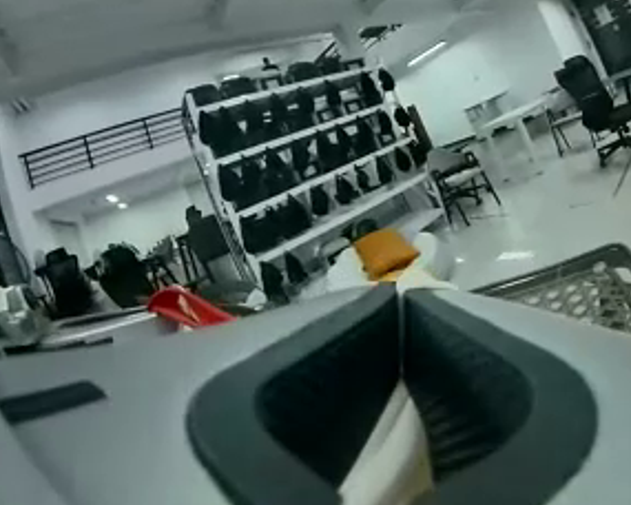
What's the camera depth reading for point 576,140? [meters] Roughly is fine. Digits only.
3.5

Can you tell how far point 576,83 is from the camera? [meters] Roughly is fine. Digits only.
2.3

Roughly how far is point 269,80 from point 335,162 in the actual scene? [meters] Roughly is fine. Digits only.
1.0

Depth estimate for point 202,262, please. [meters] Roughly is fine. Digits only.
3.5

